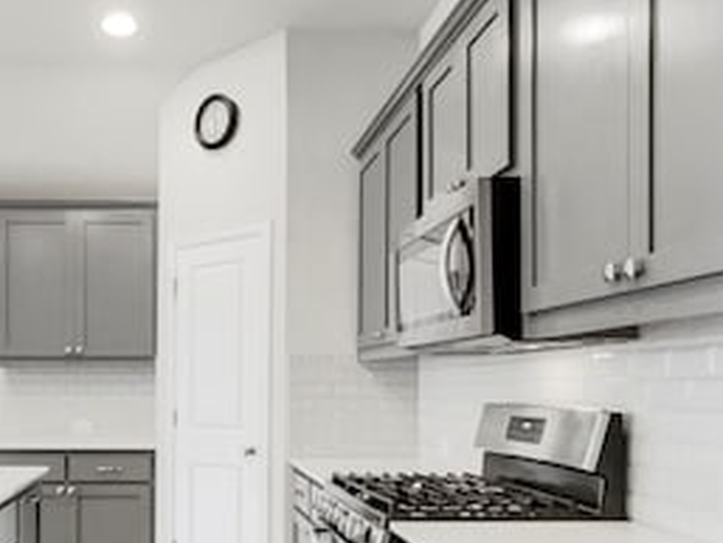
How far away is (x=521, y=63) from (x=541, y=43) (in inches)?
4.8

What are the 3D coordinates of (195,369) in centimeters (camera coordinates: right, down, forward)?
(-94, 55, 452)

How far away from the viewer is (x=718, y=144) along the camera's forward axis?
151cm

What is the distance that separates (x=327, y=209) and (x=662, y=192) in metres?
2.77

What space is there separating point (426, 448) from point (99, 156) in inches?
108

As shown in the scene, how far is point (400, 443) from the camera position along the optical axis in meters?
4.24

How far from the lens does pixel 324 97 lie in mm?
4409

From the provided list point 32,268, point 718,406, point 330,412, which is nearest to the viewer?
point 718,406

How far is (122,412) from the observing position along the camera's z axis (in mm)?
5424

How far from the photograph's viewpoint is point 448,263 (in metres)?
2.47

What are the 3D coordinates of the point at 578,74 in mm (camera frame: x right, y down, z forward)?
(436, -408, 2009)

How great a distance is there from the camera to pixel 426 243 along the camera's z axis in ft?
9.35

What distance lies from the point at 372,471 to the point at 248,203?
5.59 ft

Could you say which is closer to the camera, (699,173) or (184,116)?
(699,173)

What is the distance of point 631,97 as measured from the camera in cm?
177

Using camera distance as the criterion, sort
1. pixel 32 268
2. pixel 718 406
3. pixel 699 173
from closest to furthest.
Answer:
pixel 699 173
pixel 718 406
pixel 32 268

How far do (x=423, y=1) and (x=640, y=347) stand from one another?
7.76 feet

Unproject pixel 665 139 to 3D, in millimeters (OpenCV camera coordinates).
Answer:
(507, -218, 1659)

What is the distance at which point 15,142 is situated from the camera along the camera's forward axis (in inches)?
194

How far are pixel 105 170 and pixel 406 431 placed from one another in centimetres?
258

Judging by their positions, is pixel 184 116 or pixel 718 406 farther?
pixel 184 116

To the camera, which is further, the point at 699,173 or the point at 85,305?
the point at 85,305

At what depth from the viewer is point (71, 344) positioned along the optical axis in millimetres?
5099
